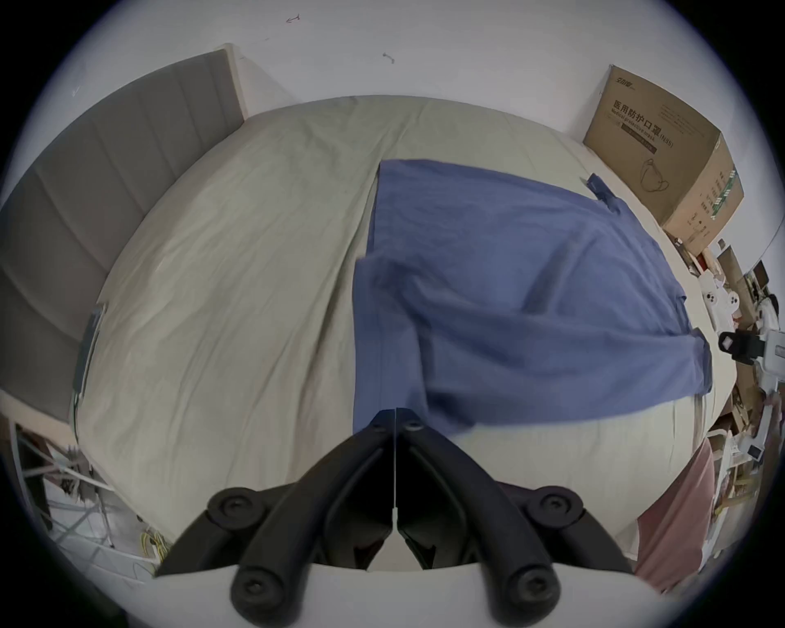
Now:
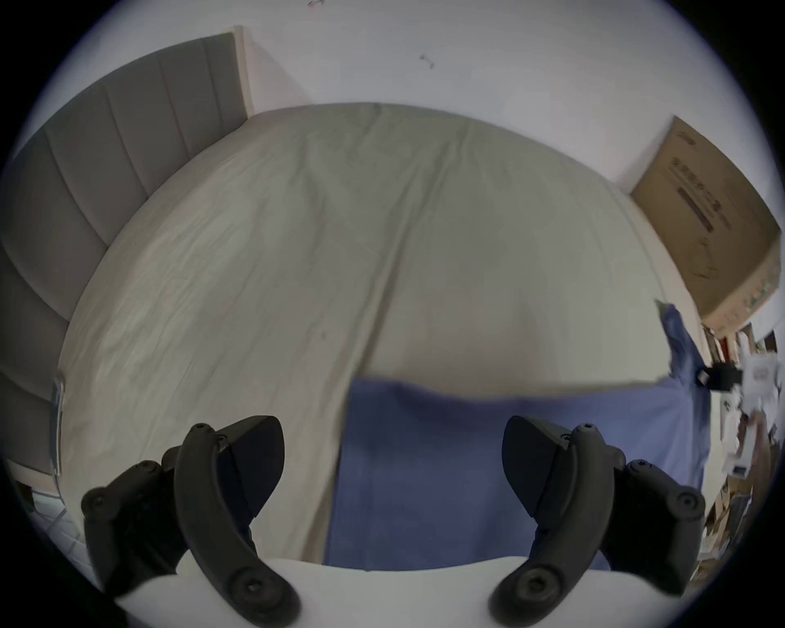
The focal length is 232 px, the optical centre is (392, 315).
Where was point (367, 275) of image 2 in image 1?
[367, 168]
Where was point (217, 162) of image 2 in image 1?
[239, 145]
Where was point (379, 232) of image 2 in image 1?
[370, 154]
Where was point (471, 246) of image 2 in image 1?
[425, 155]
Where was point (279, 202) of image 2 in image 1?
[304, 152]
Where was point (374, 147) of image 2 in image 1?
[357, 122]
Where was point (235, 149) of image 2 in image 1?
[250, 137]
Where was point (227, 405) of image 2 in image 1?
[292, 221]
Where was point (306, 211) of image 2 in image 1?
[324, 152]
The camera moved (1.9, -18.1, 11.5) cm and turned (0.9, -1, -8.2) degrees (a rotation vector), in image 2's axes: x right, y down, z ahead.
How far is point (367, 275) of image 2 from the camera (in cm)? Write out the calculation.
In image 1: (367, 168)
Lens distortion: too large to triangulate
Depth by eye ≈ 18.4 cm
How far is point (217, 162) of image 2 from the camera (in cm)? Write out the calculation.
In image 1: (239, 145)
Lens distortion: too large to triangulate
Depth by eye ≈ 29.7 cm
